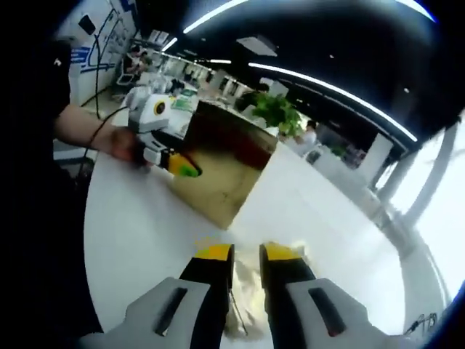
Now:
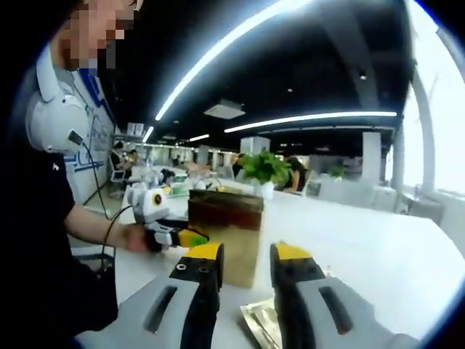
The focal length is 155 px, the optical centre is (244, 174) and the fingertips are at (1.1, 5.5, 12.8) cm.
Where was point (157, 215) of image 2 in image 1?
[153, 125]
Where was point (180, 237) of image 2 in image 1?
[170, 160]
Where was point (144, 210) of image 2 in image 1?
[141, 117]
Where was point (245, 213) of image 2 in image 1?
[256, 148]
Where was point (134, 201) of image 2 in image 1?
[134, 104]
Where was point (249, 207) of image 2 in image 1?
[262, 143]
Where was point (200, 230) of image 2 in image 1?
[195, 160]
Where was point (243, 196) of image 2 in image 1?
[259, 128]
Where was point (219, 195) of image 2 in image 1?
[234, 117]
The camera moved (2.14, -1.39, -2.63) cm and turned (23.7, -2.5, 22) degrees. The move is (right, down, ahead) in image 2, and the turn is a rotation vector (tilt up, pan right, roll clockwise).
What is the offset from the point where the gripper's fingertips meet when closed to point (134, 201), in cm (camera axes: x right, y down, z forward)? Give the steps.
In image 1: (134, 104)
Lens distortion: too large to triangulate
Estimated depth ~ 24.4 cm
Right of the camera ~ -21.6 cm
Down from the camera ~ 5.3 cm
Offset = (right, down, depth) - fingertips = (-21.6, 5.3, 24.4) - (1.1, 5.5, 12.8) = (-22.7, -0.2, 11.6) cm
Is that point where the fingertips would close? no
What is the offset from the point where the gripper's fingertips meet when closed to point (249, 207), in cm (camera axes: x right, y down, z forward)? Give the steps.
In image 1: (262, 143)
Lens distortion: small
Without the rotation = (262, 143) rotated by (-23.7, 2.5, -22) degrees = (268, 201)
Parallax in x = 268 - 249 = 19 px
Pixels from centre = 268 - 244 = 24 px
Depth = (focal length * move right - pixels from centre * move ahead) / parallax = (155 * 2.14 - 24 * (-2.63)) / 19 = (331.7 - (-63.12)) / 19 = 394.82 / 19 = 20.8 cm
Right of the camera = (x - centre x) * depth / focal length = (249 - 244) * 20.8 / 155 = 0.7 cm
Down from the camera = (y - centre y) * depth / focal length = (207 - 174) * 20.8 / 155 = 4.4 cm
Offset = (right, down, depth) - fingertips = (0.7, 4.4, 20.8) - (1.1, 5.5, 12.8) = (-0.4, -1.1, 8.0) cm
Is that point where the fingertips would close? no
